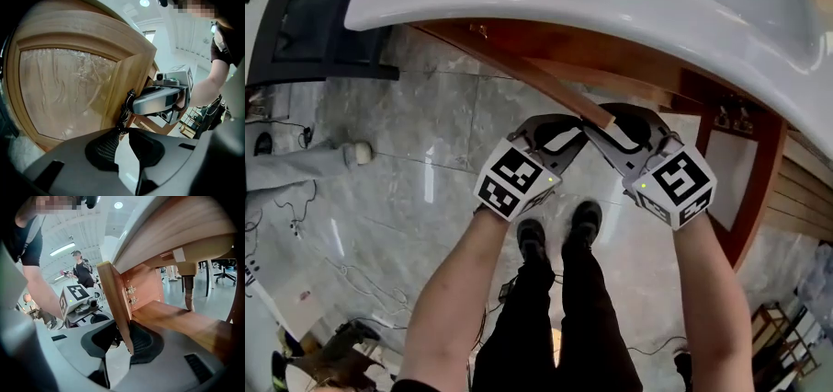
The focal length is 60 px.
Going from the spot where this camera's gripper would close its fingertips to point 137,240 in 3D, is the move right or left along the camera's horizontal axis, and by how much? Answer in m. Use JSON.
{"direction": "right", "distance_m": 0.042}

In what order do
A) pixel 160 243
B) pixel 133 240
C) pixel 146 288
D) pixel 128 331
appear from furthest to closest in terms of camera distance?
pixel 146 288
pixel 133 240
pixel 128 331
pixel 160 243

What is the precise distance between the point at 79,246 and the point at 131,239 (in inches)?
150.56

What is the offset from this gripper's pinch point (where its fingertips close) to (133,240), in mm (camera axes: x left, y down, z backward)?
(-35, -188, -15)

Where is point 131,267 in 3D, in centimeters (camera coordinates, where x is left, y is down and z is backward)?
(-2.9, -8.5, -19.0)

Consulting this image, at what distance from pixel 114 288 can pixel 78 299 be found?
0.109 m

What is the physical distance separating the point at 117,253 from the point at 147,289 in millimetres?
337

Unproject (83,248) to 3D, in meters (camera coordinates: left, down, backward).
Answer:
(2.217, -2.492, -2.441)

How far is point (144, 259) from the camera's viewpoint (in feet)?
0.396

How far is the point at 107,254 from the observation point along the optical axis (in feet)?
9.111

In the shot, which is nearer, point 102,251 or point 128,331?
point 128,331

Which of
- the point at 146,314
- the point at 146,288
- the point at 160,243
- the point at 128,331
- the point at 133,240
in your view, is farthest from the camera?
the point at 146,288

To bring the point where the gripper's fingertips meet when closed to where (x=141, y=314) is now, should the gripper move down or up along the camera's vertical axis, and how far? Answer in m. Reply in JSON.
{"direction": "down", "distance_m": 0.085}

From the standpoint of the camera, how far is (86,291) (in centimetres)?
16.6

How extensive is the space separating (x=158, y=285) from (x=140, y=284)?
0.204 metres

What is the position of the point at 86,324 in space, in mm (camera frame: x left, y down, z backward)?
(81, 71, -107)

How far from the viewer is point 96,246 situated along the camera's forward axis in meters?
2.704

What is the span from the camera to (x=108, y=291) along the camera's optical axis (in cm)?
8.9

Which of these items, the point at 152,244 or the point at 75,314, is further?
the point at 75,314

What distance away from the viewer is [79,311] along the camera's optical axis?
12.1cm

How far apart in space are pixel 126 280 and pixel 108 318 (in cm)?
27.0

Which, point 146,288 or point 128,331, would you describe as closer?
point 128,331

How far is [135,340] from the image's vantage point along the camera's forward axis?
0.252 feet

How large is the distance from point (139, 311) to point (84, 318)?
0.337 meters

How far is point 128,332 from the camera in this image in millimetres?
100

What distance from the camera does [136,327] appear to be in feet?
0.260

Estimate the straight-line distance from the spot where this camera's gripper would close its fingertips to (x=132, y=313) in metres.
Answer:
0.284
